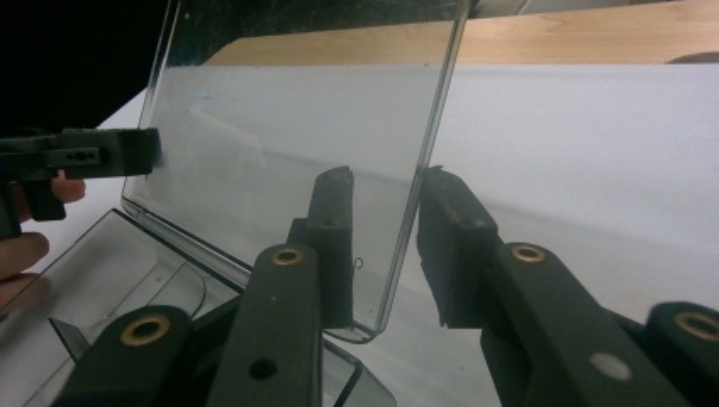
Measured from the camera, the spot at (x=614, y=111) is 17.7 centimetres away.
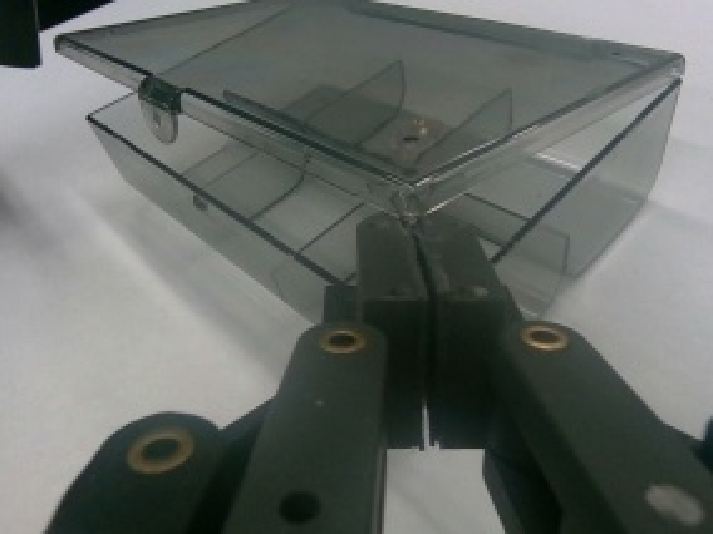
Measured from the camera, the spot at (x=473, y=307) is 7.8 centimetres away.
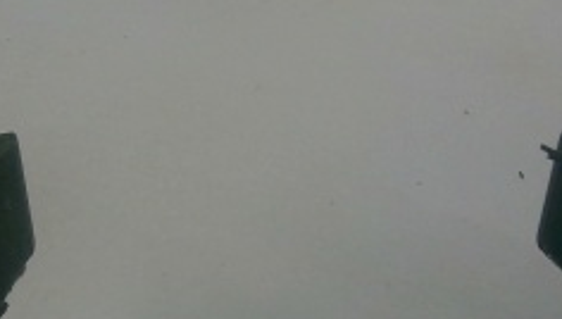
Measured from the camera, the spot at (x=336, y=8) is 30.0 centimetres away.
